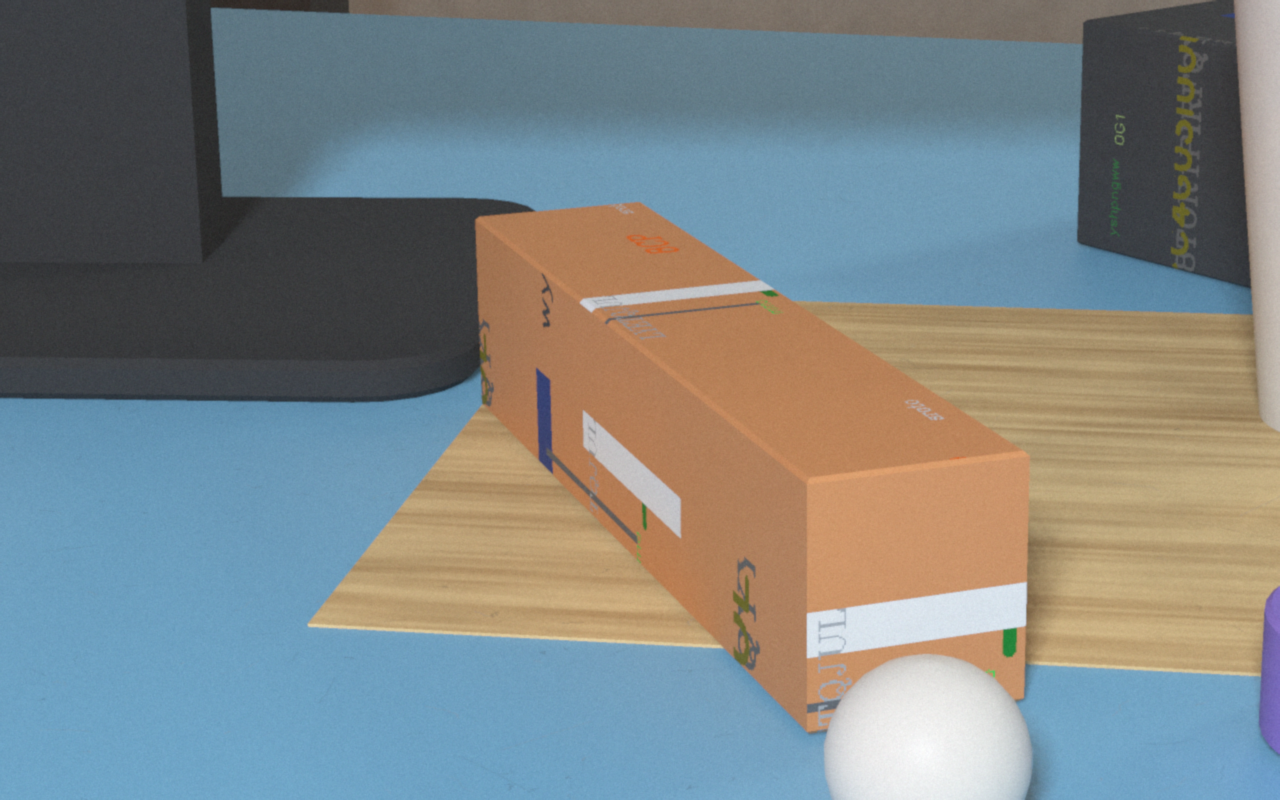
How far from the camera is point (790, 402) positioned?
1.596 ft

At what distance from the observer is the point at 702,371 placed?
0.51 meters

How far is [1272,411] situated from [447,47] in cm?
54.9

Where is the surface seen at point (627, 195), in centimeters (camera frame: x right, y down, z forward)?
(-0.4, -6.1, 84.4)

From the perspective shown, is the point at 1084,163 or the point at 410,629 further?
the point at 1084,163

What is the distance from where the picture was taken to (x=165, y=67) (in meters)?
0.72

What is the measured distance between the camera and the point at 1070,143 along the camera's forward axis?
90.4 cm

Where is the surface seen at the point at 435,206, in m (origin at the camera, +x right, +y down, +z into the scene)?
(-0.057, -0.054, 0.790)

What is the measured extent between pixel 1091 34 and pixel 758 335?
0.26m

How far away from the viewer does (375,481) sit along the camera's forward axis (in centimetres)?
59.0

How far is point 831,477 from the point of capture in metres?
0.45

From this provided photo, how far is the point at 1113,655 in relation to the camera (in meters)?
0.49

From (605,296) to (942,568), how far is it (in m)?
0.12

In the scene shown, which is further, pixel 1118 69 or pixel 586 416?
pixel 1118 69

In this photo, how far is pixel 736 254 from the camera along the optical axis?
772 mm

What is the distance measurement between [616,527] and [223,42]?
61.4 cm

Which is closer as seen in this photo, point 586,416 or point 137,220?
point 586,416

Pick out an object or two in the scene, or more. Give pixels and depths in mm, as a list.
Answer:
- box [753,455]: 469 mm
